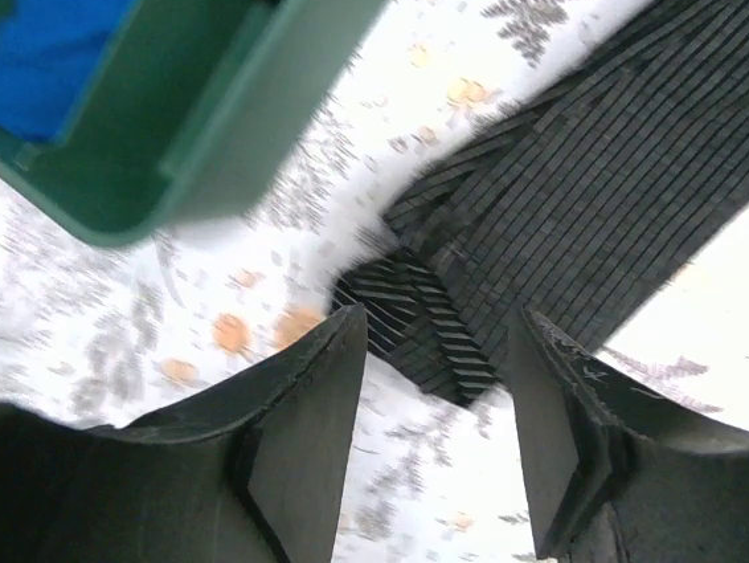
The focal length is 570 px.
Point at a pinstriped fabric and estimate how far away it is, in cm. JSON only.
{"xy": [559, 217], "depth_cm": 24.0}
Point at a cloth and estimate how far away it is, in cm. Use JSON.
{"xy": [21, 85], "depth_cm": 22.1}
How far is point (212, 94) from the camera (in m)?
0.27
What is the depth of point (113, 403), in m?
0.30
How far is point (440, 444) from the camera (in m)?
0.27
